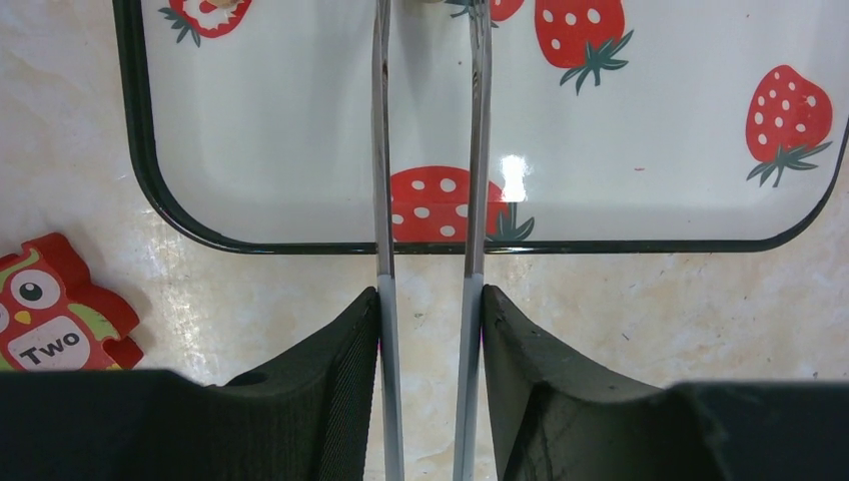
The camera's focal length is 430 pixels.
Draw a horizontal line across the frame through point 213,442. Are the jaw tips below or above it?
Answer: Above.
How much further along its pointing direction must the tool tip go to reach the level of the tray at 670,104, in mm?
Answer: About 119 mm.
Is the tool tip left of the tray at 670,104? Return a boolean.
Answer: True
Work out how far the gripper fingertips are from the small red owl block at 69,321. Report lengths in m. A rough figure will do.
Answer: About 0.16 m.
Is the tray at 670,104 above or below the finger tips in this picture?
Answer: Above.
